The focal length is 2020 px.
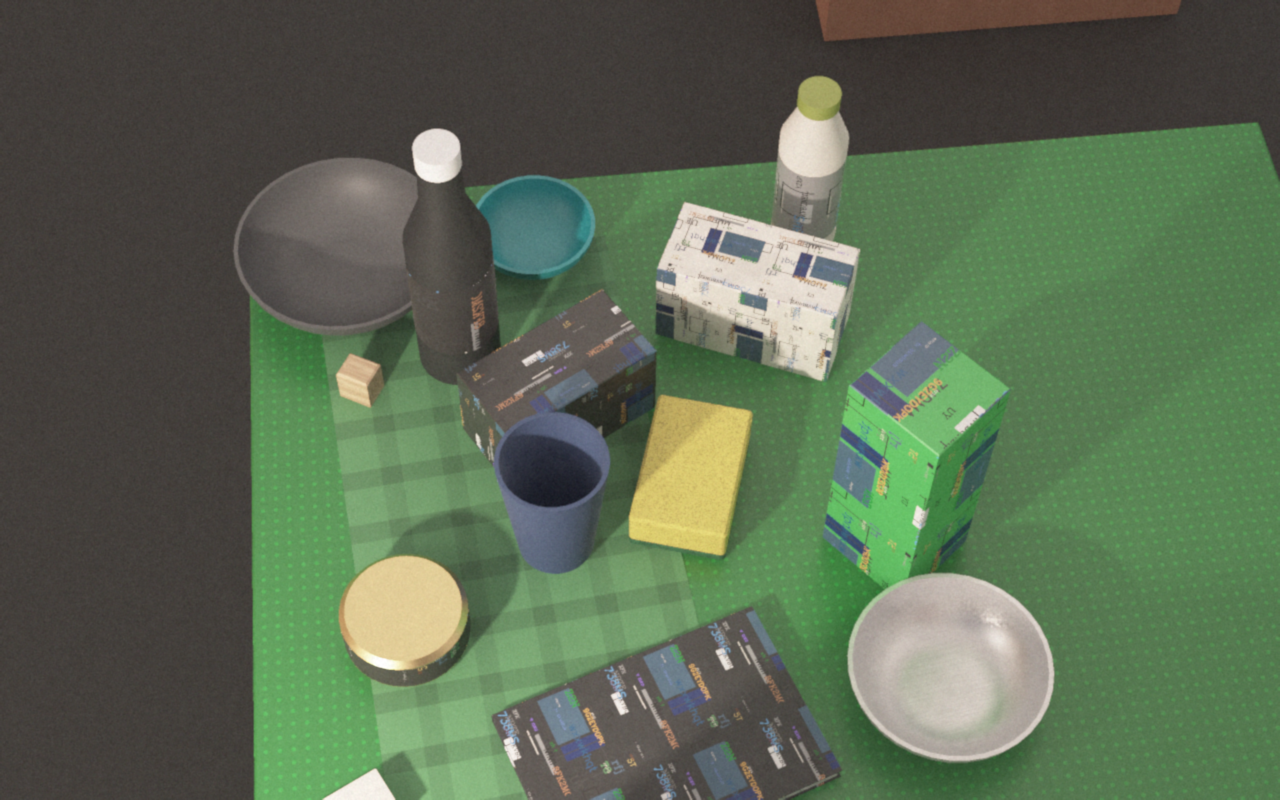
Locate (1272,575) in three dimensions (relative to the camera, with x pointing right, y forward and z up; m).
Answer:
(0.434, 1.384, -0.120)

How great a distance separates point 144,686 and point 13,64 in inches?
35.24

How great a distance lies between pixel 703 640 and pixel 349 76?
137.9 centimetres

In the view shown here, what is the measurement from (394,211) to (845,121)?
3.554ft

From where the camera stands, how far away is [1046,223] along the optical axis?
1548mm

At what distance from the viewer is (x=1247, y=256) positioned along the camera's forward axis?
1.532 metres

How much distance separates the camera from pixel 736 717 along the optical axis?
1312mm

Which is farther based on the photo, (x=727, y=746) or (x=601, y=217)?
(x=601, y=217)

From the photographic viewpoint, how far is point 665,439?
1398mm

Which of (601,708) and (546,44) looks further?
(546,44)

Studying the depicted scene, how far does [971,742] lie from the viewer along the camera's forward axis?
1.306 m

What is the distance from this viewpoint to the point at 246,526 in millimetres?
2182

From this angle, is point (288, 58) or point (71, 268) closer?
point (71, 268)

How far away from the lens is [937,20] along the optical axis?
8.387 feet

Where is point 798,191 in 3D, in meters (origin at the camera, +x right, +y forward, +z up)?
(0.115, 1.468, 0.152)

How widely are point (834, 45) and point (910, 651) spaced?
1369mm

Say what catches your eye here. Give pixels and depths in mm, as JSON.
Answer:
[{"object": "box", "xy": [562, 374], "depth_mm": 1380}, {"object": "bottle", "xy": [811, 162], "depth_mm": 1438}]

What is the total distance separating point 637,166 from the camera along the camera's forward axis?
2.457 meters
